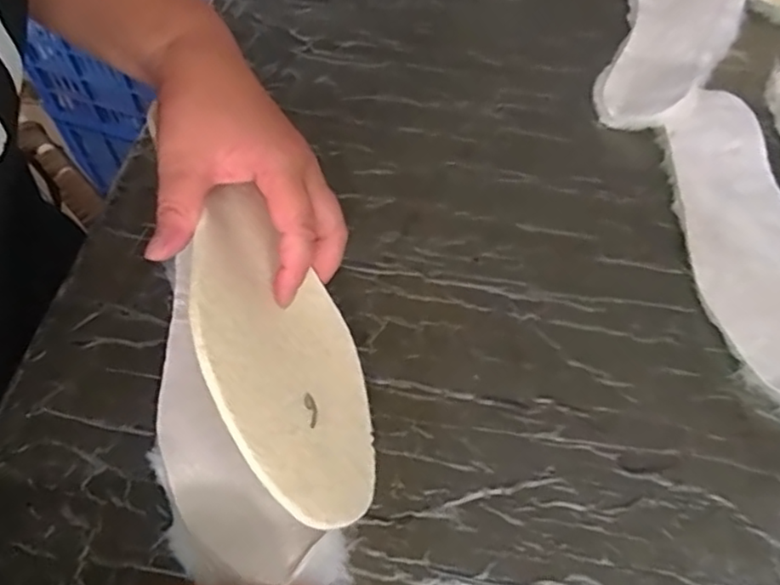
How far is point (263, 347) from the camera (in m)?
0.323
